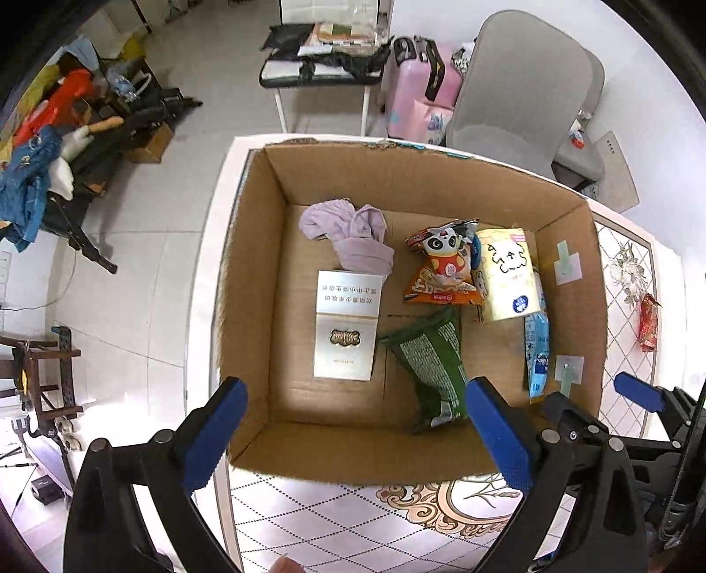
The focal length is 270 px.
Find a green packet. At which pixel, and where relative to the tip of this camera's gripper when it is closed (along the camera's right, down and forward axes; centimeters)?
[433,362], offset (7.3, 2.3, 11.1)

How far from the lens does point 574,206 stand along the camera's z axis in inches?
8.67

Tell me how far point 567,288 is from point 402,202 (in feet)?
0.72

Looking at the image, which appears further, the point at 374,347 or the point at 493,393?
the point at 374,347

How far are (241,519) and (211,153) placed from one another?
1497 mm

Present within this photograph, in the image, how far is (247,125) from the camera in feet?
3.75

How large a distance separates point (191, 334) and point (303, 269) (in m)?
0.16

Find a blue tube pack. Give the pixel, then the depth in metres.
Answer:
[536, 344], 0.263 metres

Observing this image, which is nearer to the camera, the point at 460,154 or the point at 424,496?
the point at 460,154

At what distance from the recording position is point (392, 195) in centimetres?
26.9

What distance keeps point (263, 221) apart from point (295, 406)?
190 millimetres

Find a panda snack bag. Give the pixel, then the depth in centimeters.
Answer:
(441,269), 24.9 centimeters

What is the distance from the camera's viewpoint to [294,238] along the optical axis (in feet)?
0.96

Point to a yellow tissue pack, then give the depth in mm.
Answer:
(508, 273), 245 mm

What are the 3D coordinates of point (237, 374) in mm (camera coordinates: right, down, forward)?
(-94, 60, 195)

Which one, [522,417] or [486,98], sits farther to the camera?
[486,98]

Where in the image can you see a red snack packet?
(650, 322)

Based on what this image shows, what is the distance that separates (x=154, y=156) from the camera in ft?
3.46

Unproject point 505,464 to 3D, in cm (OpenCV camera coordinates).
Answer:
(5.1, 5.6, 6.9)

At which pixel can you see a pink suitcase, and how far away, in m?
[415, 102], 0.739 m

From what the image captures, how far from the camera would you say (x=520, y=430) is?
2.73 inches

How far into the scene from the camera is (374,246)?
24.9cm

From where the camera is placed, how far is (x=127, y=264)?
40.68 inches
